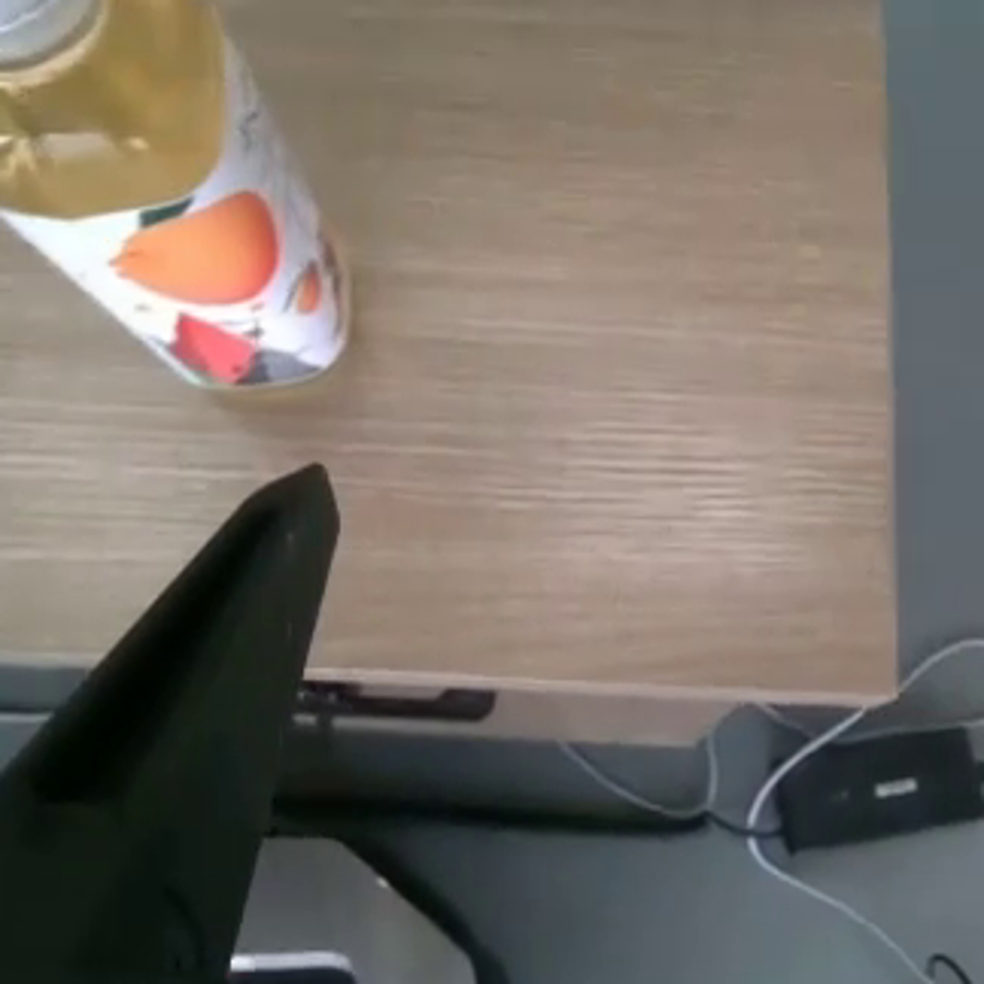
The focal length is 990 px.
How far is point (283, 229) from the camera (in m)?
0.28
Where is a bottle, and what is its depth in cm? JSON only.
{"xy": [101, 123], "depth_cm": 21.3}
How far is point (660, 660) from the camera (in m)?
0.34
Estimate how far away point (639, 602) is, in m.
0.34
